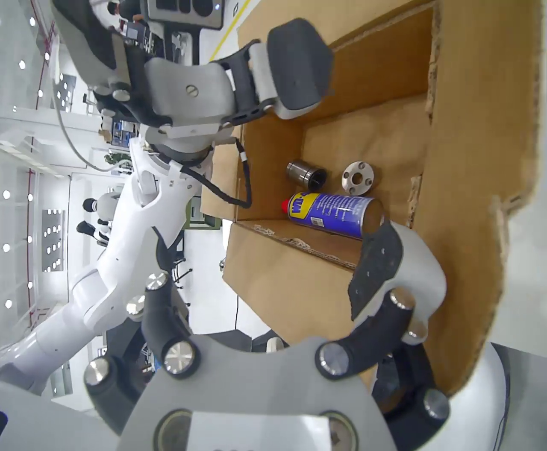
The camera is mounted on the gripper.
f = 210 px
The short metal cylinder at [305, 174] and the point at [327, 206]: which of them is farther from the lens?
the short metal cylinder at [305, 174]
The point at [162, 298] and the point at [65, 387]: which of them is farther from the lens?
the point at [65, 387]
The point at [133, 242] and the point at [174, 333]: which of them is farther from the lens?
the point at [133, 242]
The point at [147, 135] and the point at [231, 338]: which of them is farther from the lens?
the point at [231, 338]
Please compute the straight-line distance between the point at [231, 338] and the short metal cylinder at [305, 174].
789 millimetres
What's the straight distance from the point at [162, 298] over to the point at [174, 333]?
17 millimetres
